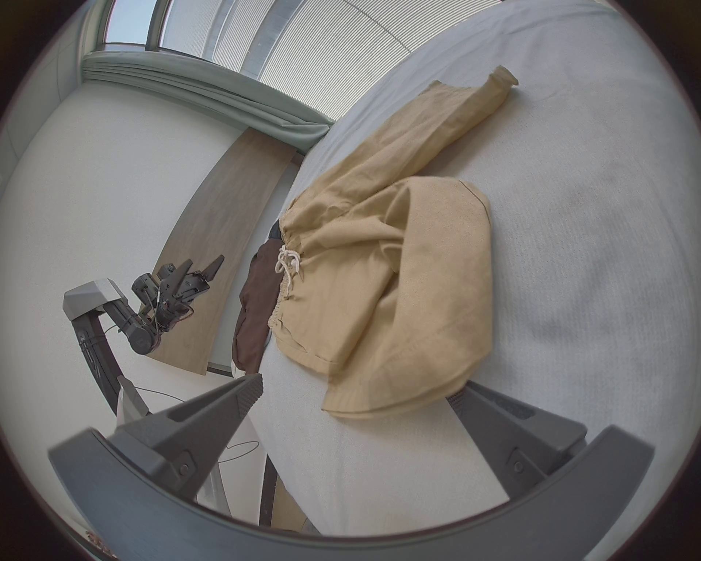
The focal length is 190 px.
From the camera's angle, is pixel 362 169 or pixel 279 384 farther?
pixel 279 384

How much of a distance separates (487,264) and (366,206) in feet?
0.493

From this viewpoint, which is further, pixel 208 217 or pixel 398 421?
pixel 208 217

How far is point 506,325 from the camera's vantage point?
0.286 ft

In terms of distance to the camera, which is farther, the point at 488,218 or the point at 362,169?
the point at 362,169

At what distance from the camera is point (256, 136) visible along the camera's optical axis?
101.2 cm

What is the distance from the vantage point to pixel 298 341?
0.255 m

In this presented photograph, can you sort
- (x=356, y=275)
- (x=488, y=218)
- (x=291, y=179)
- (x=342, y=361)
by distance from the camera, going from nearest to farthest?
(x=488, y=218)
(x=342, y=361)
(x=356, y=275)
(x=291, y=179)

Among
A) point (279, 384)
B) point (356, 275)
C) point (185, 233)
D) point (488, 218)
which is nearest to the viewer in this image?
point (488, 218)

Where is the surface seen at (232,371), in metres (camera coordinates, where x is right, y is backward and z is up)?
(-0.510, -0.698, -0.391)

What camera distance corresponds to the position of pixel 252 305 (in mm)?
466

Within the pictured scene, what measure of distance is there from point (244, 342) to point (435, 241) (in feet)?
1.684

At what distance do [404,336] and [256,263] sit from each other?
1.883 ft

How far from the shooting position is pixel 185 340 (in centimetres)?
66.7

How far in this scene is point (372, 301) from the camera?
16.3 centimetres

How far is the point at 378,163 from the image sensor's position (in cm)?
18.8

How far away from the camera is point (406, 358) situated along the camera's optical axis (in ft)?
0.263

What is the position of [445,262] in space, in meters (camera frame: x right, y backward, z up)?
(0.045, -0.084, 0.009)

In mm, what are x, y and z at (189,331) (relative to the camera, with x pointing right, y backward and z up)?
(-728, -687, -226)

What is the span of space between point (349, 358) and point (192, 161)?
1.354m

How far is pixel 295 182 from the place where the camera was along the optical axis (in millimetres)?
961

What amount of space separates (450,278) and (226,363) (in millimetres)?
1017

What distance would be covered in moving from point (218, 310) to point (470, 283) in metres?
0.985
